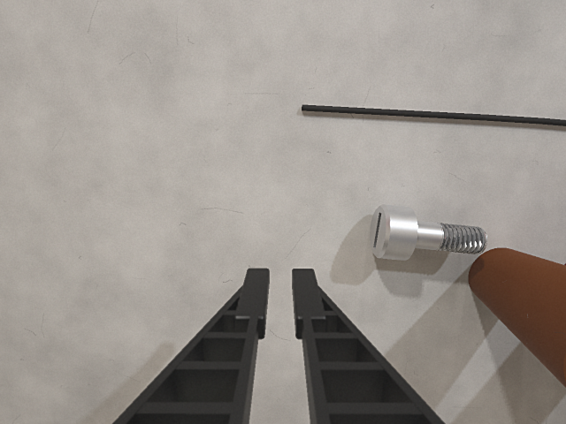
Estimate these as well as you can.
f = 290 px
**Relative to the hand, does the bolt fall on the left or right?**
right

**Left of the end effector or right of it, where's the cup?**
right

**Work out how much the end effector should move sideways and vertically to point at the spot at pixel x=48, y=361. Measure in inches. Digits only. Positive means right and up.**
-8.0, -4.9

